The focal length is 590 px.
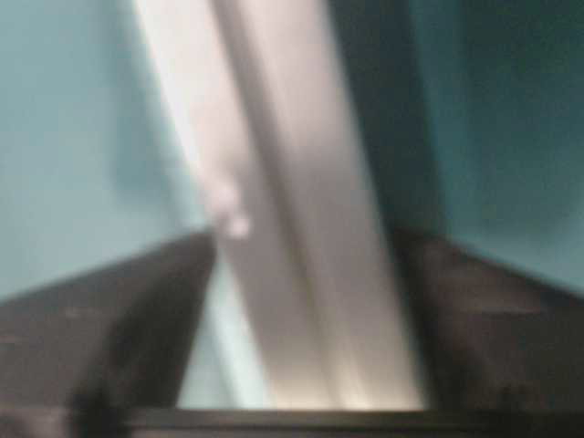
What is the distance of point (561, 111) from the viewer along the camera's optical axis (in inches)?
5.99

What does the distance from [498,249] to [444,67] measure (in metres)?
0.055

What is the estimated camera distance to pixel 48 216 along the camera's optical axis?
0.169 m

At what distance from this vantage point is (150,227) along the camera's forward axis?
0.177 metres

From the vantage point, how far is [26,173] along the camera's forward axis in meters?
0.165

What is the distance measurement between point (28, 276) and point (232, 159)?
93 mm

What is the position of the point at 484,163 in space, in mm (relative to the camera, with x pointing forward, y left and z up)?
(159, -53, 17)

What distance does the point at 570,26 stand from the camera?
0.474ft

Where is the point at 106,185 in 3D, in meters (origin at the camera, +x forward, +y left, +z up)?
(0.164, 0.050, 0.012)

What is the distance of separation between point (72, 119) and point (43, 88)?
0.010 meters

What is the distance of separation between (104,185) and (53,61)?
0.035 metres

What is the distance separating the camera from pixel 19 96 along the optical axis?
15.6 centimetres

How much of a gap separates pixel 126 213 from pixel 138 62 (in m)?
0.042

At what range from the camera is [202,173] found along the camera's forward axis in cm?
11.9

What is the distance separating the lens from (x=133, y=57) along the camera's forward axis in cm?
15.0

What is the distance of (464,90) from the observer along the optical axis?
0.503 ft

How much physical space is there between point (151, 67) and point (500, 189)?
9.8cm

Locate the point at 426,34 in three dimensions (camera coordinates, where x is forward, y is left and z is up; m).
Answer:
(0.164, -0.038, 0.054)
